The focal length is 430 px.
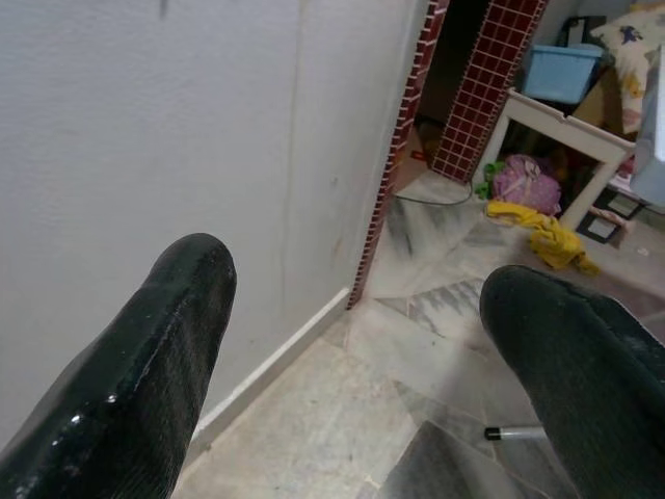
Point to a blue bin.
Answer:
(561, 67)

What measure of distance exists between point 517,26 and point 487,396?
1170 mm

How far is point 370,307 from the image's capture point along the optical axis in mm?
1167

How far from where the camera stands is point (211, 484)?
79.4 centimetres

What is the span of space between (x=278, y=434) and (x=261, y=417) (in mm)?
52

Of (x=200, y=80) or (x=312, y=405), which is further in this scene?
(x=312, y=405)

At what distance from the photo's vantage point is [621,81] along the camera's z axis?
1.36m

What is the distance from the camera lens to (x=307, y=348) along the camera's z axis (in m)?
1.03

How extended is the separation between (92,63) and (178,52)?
7.9cm

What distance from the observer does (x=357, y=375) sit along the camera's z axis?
3.302ft

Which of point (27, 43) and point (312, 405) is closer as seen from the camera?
point (27, 43)

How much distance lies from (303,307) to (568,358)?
0.87 metres

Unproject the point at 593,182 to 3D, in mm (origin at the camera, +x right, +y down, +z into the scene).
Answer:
(889, -228, 1458)

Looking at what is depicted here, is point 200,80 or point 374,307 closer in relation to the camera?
point 200,80

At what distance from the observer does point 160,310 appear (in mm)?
68

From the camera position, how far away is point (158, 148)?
412mm

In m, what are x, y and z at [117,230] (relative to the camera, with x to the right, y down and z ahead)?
(-0.219, -0.018, 0.419)

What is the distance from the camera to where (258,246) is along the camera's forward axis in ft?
2.14
